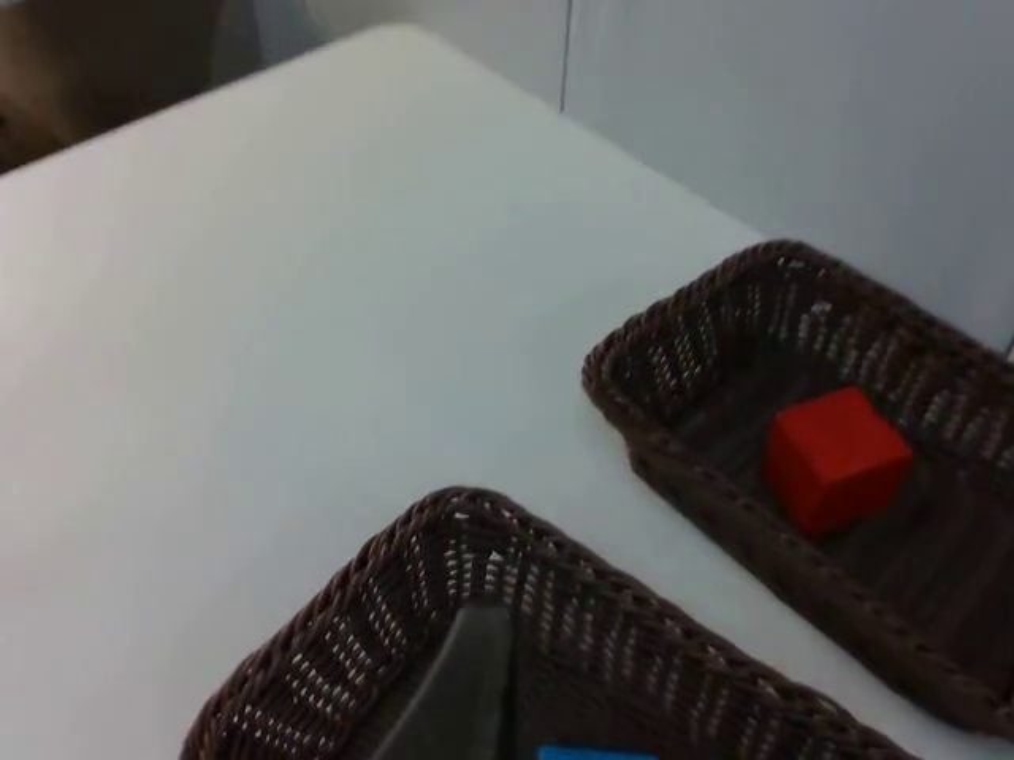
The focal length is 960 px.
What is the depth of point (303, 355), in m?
0.623
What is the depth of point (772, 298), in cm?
59.6
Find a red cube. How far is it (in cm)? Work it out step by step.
Location: (835, 463)
Opposite edges: (793, 406), (874, 511)
Apparent span = √((874 - 793)² + (511 - 406)²) = 133 px
Physical span ≈ 7.2 cm
Depth = focal length · physical span / apparent span = 960 · 7.2 / 133 = 52.0 cm
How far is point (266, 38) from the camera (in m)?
1.151
